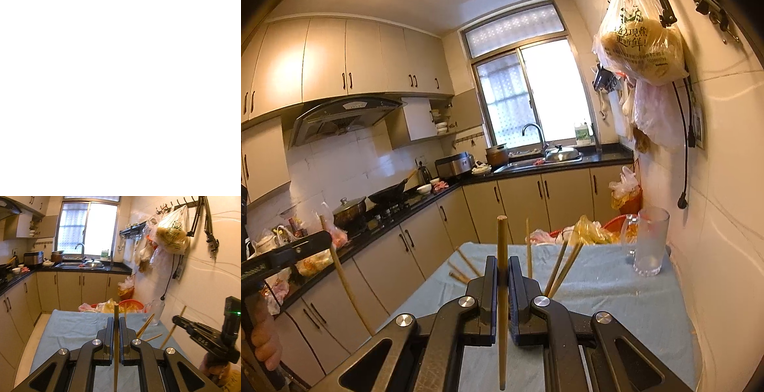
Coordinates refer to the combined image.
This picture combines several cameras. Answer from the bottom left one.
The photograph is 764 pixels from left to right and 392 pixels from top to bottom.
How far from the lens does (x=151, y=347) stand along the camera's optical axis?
7.2 cm

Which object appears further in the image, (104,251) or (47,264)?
(104,251)

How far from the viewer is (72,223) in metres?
1.620

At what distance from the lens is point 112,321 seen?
4.41 inches

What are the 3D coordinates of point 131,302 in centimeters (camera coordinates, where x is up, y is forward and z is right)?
(-8.8, 114.1, 11.3)

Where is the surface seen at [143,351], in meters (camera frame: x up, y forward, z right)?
(-0.040, 0.068, 0.016)

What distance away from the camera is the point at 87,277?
1464 mm

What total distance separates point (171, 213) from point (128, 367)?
89.5 centimetres

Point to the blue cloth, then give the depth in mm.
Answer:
(74, 328), 516 mm

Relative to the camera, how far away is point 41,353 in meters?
0.312

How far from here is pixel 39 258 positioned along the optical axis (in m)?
1.204

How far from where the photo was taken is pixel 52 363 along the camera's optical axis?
5.0 centimetres

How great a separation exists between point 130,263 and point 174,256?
97.9 centimetres

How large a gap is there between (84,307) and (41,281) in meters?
0.922

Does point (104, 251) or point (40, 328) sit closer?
point (40, 328)

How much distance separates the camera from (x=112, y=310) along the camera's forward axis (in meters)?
0.923

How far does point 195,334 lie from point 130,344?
142 millimetres

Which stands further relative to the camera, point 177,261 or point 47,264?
point 47,264
